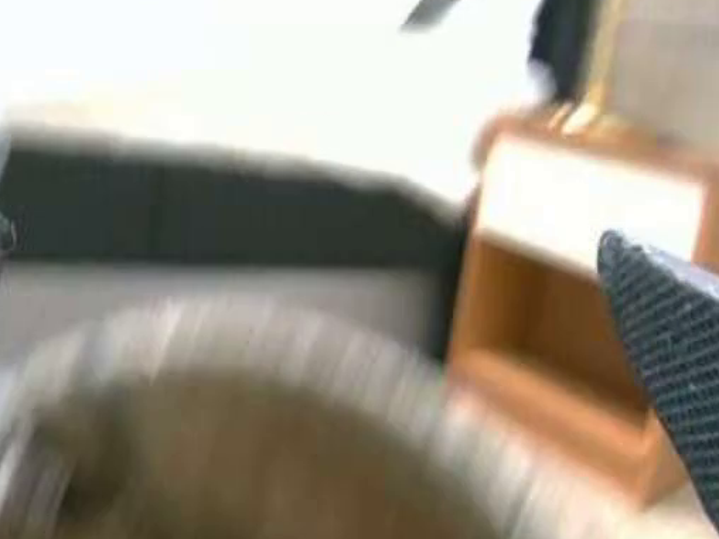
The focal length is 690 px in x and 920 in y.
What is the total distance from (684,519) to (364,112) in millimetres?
709

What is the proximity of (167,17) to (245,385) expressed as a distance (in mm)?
705

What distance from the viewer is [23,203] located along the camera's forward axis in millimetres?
798

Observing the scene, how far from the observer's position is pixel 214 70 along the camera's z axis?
0.921 meters

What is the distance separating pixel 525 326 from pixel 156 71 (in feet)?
3.204

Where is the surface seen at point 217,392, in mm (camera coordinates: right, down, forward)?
(-49, 31, 232)

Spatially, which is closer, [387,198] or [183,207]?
[183,207]

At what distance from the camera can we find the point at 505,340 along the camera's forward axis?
5.008 ft

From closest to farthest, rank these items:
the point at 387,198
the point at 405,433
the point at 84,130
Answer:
the point at 405,433 < the point at 84,130 < the point at 387,198

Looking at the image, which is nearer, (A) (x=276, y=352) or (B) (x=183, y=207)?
(A) (x=276, y=352)

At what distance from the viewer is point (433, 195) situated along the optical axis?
1309 millimetres

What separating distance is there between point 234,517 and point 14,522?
0.267ft

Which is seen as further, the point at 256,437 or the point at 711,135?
the point at 711,135

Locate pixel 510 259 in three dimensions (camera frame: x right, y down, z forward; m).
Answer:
(0.299, -0.016, 1.474)

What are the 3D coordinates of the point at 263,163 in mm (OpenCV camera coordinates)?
(-147, -121, 1036)

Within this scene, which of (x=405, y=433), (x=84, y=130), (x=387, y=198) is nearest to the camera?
(x=405, y=433)

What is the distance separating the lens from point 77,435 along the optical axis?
0.231 meters

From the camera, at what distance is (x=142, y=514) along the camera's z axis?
0.860 feet

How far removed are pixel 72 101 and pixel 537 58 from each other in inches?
43.25

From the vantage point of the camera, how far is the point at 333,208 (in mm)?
1176

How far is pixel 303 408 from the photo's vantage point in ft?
0.753

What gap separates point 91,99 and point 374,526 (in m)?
0.706

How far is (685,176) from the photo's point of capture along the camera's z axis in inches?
44.74
